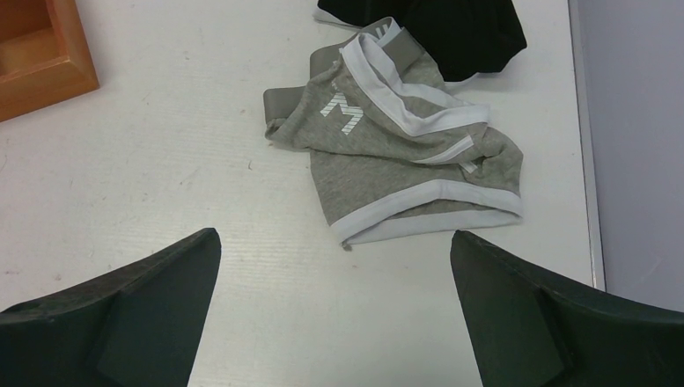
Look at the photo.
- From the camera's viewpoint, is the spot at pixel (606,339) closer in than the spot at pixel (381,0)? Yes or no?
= yes
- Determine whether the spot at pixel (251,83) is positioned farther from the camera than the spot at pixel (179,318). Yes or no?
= yes
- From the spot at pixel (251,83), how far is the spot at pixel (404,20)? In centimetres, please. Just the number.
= 16.4
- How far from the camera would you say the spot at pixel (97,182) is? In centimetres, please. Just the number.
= 35.7
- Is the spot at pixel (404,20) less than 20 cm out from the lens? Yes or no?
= no
